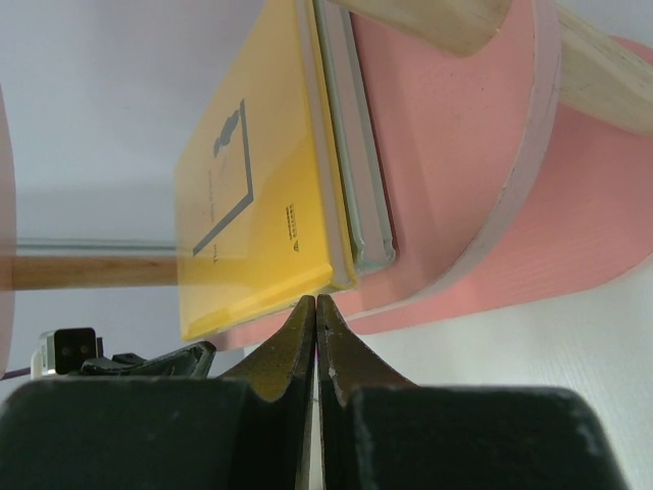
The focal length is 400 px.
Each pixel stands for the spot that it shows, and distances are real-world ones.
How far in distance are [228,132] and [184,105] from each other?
26.6cm

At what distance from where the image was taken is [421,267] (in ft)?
0.505

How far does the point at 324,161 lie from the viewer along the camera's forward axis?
0.161 metres

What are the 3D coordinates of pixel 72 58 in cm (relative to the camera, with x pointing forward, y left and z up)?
(37.2, 23.9, 17.9)

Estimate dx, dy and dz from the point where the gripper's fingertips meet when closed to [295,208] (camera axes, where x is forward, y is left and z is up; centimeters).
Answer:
(2.1, 0.9, 3.7)

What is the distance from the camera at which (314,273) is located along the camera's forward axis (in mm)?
156

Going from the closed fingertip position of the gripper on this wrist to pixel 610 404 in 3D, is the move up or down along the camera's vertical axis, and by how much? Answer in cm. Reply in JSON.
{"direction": "down", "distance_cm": 8.5}

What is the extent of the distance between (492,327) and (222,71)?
369 mm

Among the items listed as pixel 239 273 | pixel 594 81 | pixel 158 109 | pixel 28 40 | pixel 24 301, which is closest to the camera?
pixel 594 81

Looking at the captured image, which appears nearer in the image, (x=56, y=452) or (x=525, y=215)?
(x=56, y=452)

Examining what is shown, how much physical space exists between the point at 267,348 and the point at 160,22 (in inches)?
14.72

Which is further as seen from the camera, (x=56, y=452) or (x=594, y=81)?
(x=594, y=81)

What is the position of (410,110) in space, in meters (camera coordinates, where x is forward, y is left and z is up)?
(0.159, -0.034, 0.055)

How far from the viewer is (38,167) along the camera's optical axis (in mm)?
512

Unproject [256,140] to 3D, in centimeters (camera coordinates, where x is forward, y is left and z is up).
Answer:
(20.5, 3.6, 5.5)

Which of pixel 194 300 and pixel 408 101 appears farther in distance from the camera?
pixel 194 300

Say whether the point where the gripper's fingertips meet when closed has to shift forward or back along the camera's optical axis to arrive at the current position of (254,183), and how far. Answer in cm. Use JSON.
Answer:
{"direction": "forward", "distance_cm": 5.6}

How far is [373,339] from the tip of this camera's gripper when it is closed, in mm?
335

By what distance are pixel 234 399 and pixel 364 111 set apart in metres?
0.163

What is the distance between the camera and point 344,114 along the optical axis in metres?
0.170

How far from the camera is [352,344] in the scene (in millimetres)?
95

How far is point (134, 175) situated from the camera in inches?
22.51

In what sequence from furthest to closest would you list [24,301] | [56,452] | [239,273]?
[24,301]
[239,273]
[56,452]

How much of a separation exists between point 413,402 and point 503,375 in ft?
1.124

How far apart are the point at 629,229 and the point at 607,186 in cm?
3.0

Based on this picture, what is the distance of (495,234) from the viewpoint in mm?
137

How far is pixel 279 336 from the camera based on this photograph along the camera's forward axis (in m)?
0.100
